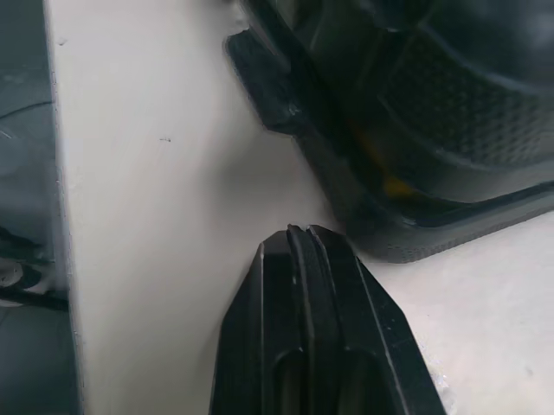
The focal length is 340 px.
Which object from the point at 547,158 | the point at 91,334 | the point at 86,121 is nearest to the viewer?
the point at 547,158

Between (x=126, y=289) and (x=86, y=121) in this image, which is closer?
(x=126, y=289)

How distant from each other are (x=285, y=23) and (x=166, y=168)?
0.183ft

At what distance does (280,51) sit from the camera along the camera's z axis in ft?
0.322

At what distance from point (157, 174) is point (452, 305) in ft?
0.305

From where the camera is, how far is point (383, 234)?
0.081m

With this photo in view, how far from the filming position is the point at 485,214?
0.262ft

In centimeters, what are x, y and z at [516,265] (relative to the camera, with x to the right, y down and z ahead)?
(6.7, 1.7, 9.3)

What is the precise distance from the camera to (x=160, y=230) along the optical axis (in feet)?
0.318

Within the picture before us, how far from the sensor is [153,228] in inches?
3.83

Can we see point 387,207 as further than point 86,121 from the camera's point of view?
No

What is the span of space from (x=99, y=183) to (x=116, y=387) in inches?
2.28

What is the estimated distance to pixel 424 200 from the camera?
7.2cm

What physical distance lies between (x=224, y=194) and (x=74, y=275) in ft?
0.152

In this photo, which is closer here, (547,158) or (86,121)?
(547,158)

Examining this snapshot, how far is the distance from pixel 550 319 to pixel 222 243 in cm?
9.0

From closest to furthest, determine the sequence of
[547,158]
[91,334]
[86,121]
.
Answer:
[547,158] < [91,334] < [86,121]

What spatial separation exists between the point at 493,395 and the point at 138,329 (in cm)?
8.6

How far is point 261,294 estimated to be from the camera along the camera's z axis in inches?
2.48

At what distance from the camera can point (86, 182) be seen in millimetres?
103

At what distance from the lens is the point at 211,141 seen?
11.1cm

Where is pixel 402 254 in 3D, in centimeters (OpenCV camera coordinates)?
(3.3, 1.3, 8.8)

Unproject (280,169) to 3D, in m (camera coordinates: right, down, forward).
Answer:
(0.001, -0.011, 0.106)
